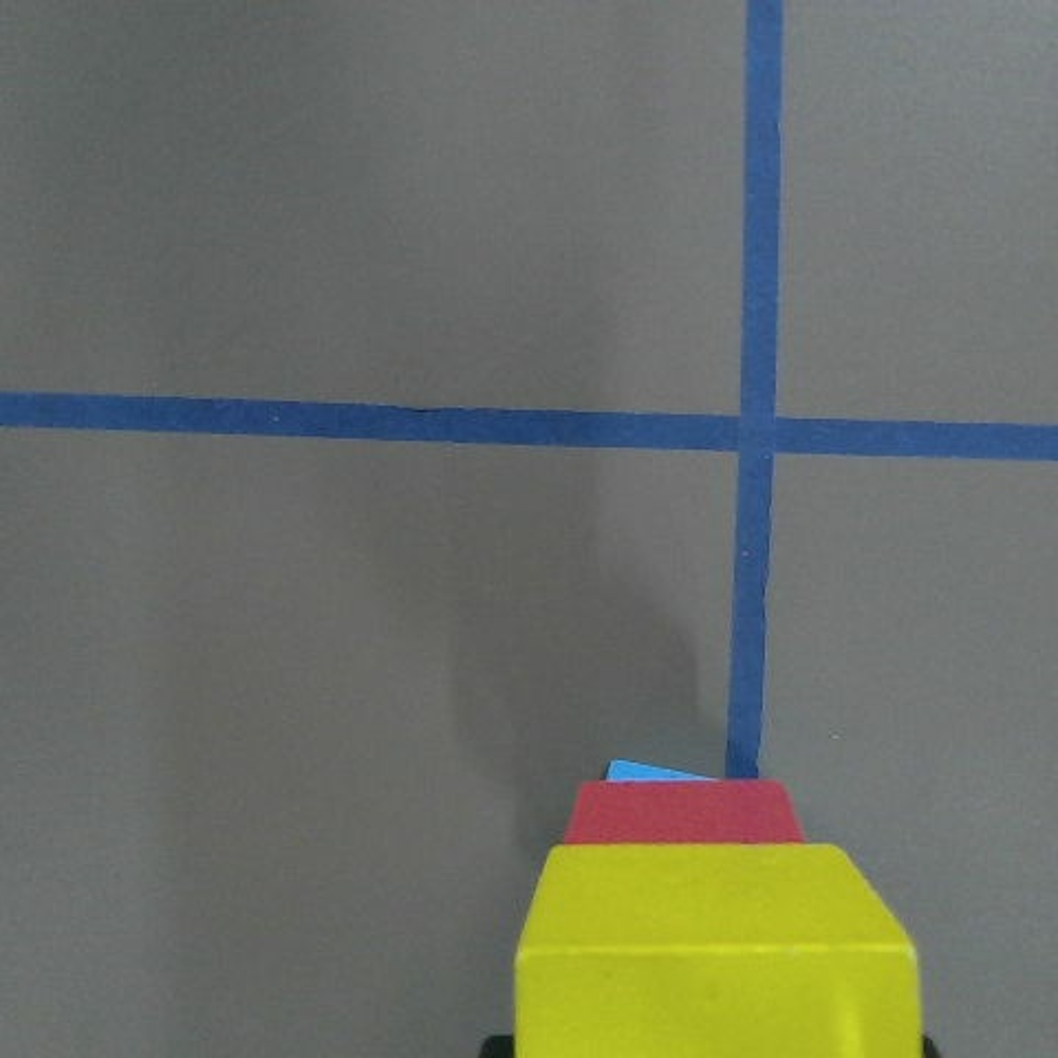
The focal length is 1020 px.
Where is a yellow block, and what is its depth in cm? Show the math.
Location: (662, 948)
Edge pixels: (519, 951), (913, 951)
Size in pixels = 913 - 519 = 394 px
Real size: about 5.6 cm
Distance from the camera = focal length * real size / size in pixels = 1020 * 5.6 / 394 = 14.5 cm
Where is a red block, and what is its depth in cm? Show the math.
Location: (739, 810)
Edge pixels: (574, 812), (794, 812)
Size in pixels = 794 - 574 = 220 px
Real size: about 4.9 cm
Distance from the camera = focal length * real size / size in pixels = 1020 * 4.9 / 220 = 22.7 cm
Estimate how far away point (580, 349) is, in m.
0.29
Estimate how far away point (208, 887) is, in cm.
30.3
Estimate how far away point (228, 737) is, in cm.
29.9
